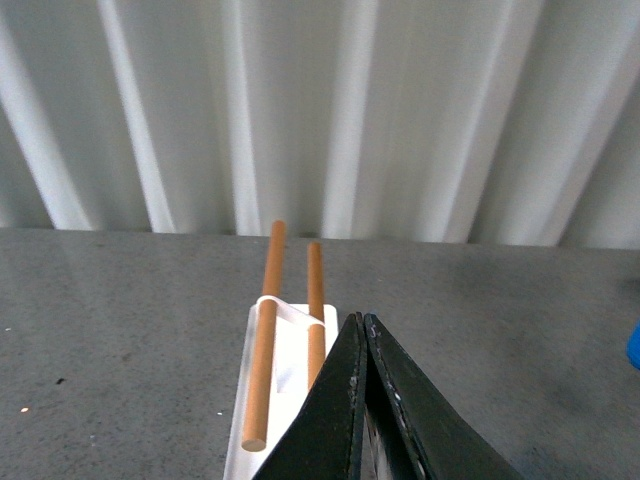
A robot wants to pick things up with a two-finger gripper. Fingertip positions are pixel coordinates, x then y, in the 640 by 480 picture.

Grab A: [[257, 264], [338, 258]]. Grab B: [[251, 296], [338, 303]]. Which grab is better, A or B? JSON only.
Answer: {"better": "B", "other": "off_balance"}

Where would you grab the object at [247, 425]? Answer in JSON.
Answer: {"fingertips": [[246, 317], [336, 308]]}

